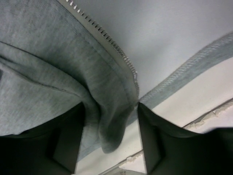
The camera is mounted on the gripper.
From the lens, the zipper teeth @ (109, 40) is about 4.2 inches away.
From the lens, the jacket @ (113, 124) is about 5.8 inches away.
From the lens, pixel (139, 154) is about 9.7 inches away.
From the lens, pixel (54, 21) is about 3.8 inches away.
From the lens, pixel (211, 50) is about 4.7 inches away.
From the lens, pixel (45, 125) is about 3.4 inches away.
